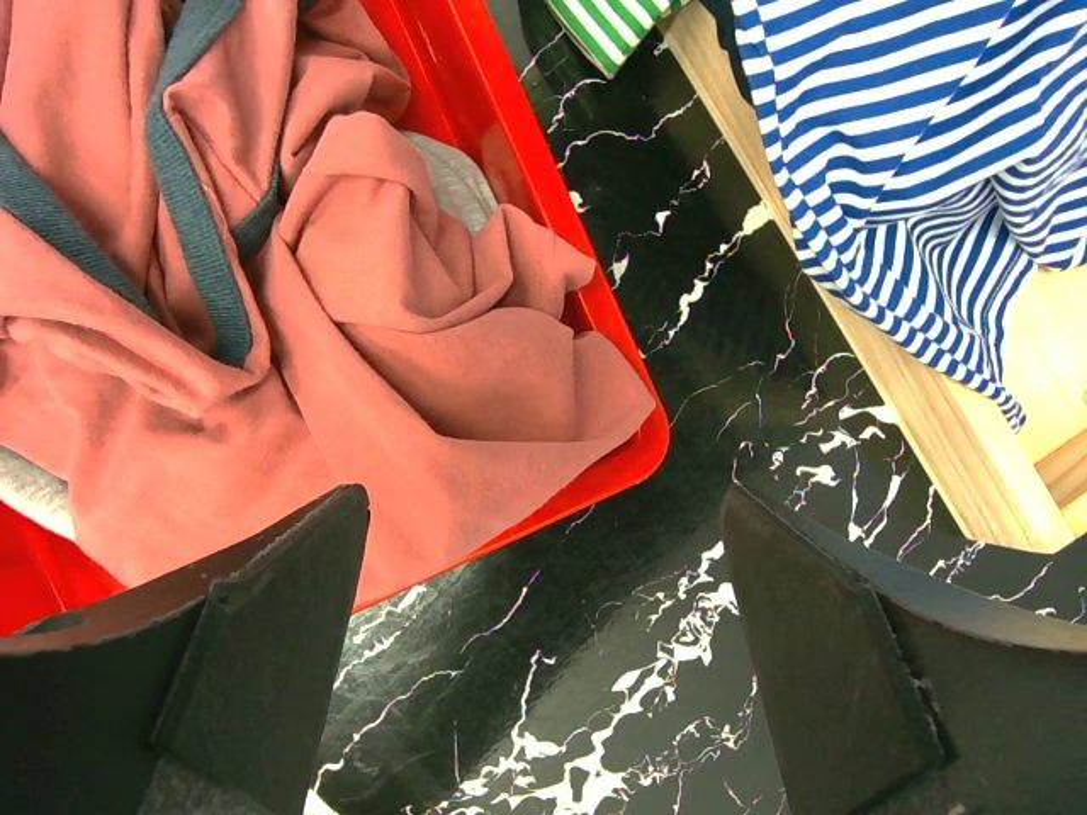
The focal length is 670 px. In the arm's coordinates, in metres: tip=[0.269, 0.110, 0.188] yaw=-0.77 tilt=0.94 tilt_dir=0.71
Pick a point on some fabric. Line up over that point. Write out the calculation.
Fabric: at (398, 355)
Where the gripper would land: (523, 489)
Offset right in the picture ≈ -0.038 m
Offset up in the picture ≈ 0.041 m
Picture right, in the arm's axes = (cos(yaw), sin(yaw)) = (cos(-0.77), sin(-0.77)) = (0.718, -0.696)
Picture up, in the arm's axes = (-sin(yaw), cos(yaw)) = (0.696, 0.718)
Move = offset right * picture right + offset up * picture up = -0.038 * (0.718, -0.696) + 0.041 * (0.696, 0.718) = (0.001, 0.056) m
New position = tip + move = (0.269, 0.110) + (0.001, 0.056) = (0.270, 0.166) m
Length of the move = sqrt(0.001^2 + 0.056^2) = 0.056 m
Lined up before the move (within 0.02 m)? 0.056 >= 0.02, so no
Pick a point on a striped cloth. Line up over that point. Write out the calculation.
Striped cloth: at (941, 228)
Where the gripper would land: (523, 489)
Offset right in the picture ≈ 0.178 m
Offset up in the picture ≈ 0.104 m
Picture right, in the arm's axes = (cos(yaw), sin(yaw)) = (cos(-0.77), sin(-0.77)) = (0.718, -0.696)
Picture up, in the arm's axes = (-sin(yaw), cos(yaw)) = (0.696, 0.718)
Move = offset right * picture right + offset up * picture up = 0.178 * (0.718, -0.696) + 0.104 * (0.696, 0.718) = (0.200, -0.049) m
New position = tip + move = (0.269, 0.110) + (0.200, -0.049) = (0.469, 0.061) m
Length of the move = sqrt(0.200^2 + (-0.049)^2) = 0.206 m
Lined up before the move (within 0.02 m)? 0.206 >= 0.02, so no
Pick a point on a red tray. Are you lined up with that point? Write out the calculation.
Red tray: at (469, 102)
Where the gripper would land: (523, 489)
Offset right in the picture ≈ -0.017 m
Offset up in the picture ≈ 0.162 m
Picture right, in the arm's axes = (cos(yaw), sin(yaw)) = (cos(-0.77), sin(-0.77)) = (0.718, -0.696)
Picture up, in the arm's axes = (-sin(yaw), cos(yaw)) = (0.696, 0.718)
Move = offset right * picture right + offset up * picture up = -0.017 * (0.718, -0.696) + 0.162 * (0.696, 0.718) = (0.101, 0.128) m
New position = tip + move = (0.269, 0.110) + (0.101, 0.128) = (0.370, 0.238) m
Length of the move = sqrt(0.101^2 + 0.128^2) = 0.163 m
Lined up (within 0.02 m)? 0.163 >= 0.02, so no
